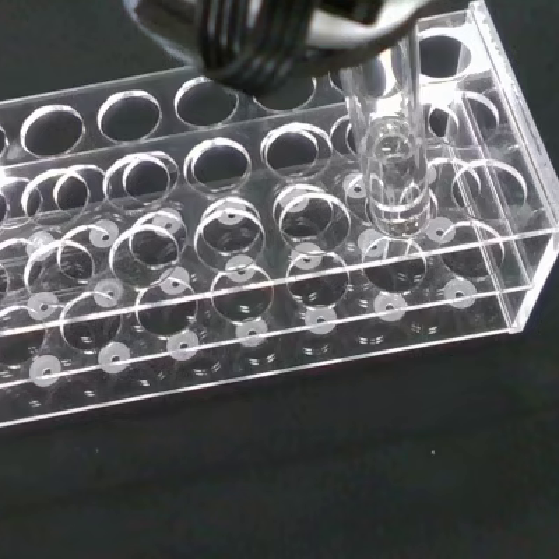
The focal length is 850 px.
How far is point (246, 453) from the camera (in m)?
0.28
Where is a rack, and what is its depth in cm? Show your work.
Location: (200, 295)
Edge pixels: (128, 80), (186, 389)
Apparent size = sqrt((186 - 128)^2 + (389 - 80)^2) = 314 px
True size: about 10.5 cm
Distance = focal length * true size / apparent size = 850 * 10.5 / 314 = 28.4 cm
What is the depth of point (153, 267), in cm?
27.4
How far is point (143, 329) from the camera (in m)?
0.29
